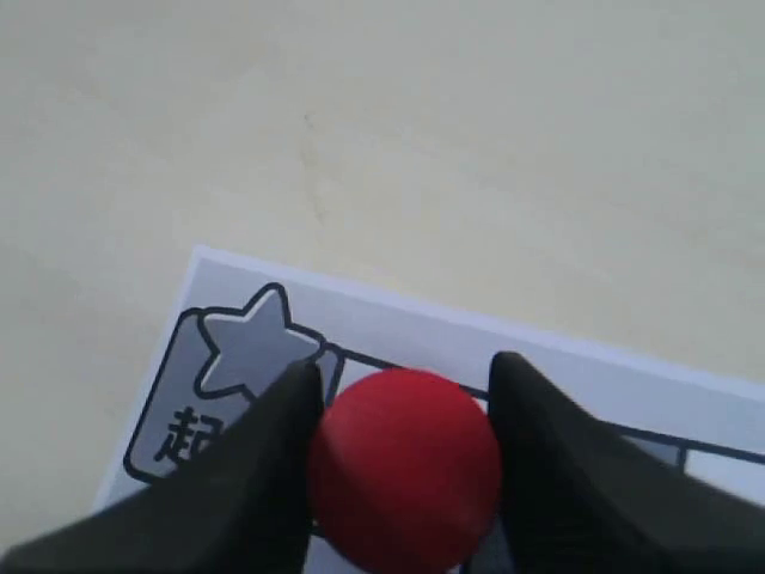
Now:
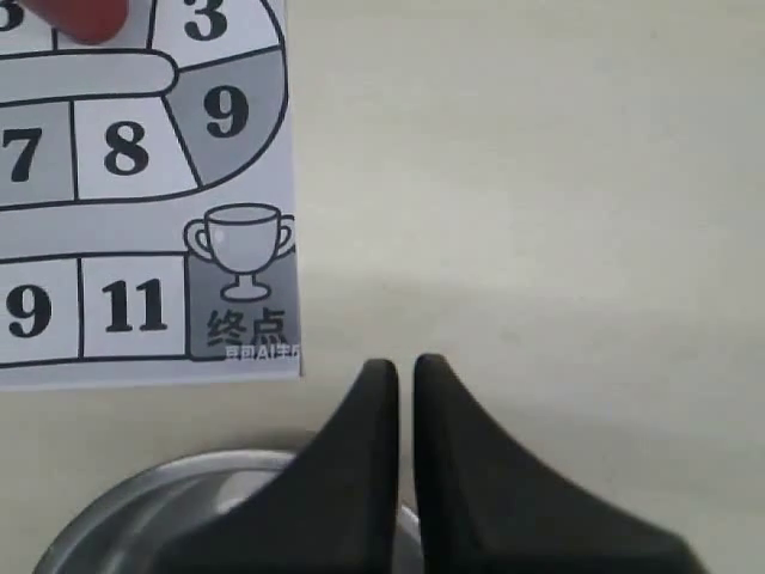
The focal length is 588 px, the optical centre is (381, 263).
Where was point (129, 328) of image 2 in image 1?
out of view
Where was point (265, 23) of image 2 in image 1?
out of view
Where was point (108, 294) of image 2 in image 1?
out of view
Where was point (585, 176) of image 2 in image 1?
out of view
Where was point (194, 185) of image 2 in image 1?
out of view
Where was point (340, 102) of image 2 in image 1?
out of view
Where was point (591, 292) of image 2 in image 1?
out of view
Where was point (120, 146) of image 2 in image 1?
out of view
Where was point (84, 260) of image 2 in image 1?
out of view
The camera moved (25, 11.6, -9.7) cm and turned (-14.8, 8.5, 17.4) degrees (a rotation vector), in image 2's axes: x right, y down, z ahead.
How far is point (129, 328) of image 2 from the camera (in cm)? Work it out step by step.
In image 1: out of view, so can't triangulate
Estimated depth ≈ 25.9 cm
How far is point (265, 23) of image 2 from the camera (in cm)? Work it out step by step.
In image 1: out of view, so can't triangulate
Estimated depth ≈ 25.8 cm
